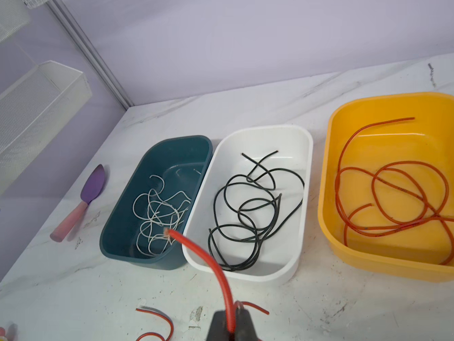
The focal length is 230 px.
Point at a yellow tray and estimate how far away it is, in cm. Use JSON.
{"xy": [442, 140], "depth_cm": 32.6}
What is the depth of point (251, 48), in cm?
56.3
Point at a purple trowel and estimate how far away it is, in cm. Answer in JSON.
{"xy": [94, 184], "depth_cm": 59.1}
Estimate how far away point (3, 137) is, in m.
0.526
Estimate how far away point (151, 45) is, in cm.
64.2
